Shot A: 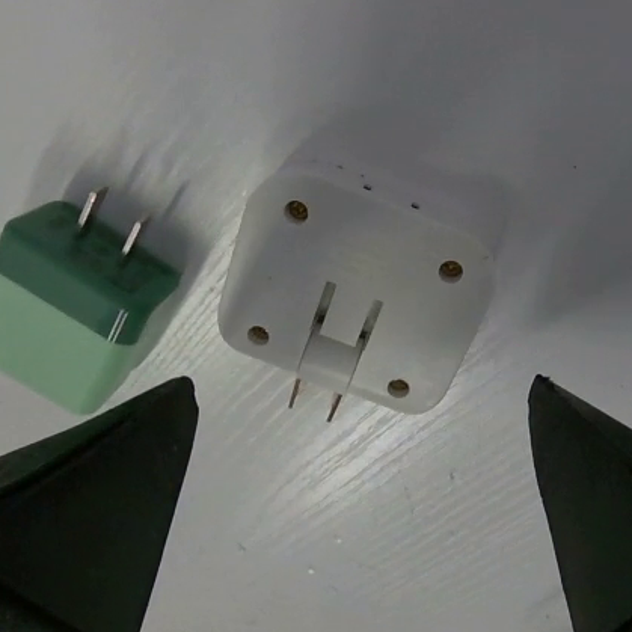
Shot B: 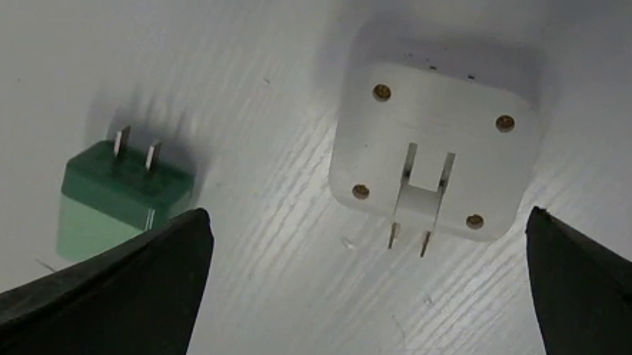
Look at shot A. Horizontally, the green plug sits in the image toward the left.
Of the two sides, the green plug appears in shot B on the left.
